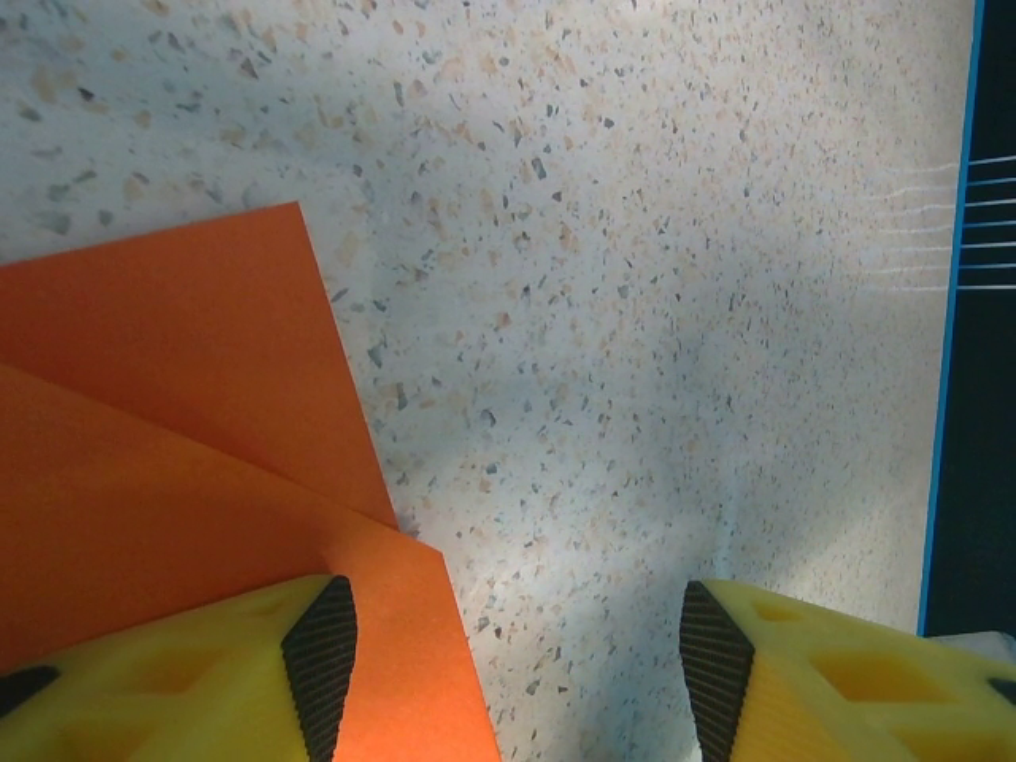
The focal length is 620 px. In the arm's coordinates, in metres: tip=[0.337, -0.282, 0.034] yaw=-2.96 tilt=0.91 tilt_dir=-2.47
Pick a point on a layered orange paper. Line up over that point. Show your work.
Layered orange paper: at (188, 464)
Spot straight below the gripper: (428, 570)
Offset right in the image ≈ -0.039 m
Offset up in the image ≈ 0.025 m
Image right, in the arm's axes = (cos(yaw), sin(yaw)) = (cos(-2.96), sin(-2.96)) = (-0.984, -0.181)
Image up, in the arm's axes = (-sin(yaw), cos(yaw)) = (0.181, -0.984)
Move = offset right × image right + offset up × image up = -0.039 × (-0.984, -0.181) + 0.025 × (0.181, -0.984) = (0.043, -0.018) m
New position = tip + move = (0.337, -0.282) + (0.043, -0.018) = (0.380, -0.300) m
Distance to move = √(0.043² + (-0.018)²) = 0.047 m
Lined up already (within 0.02 m)? 0.047 ≥ 0.02, so no
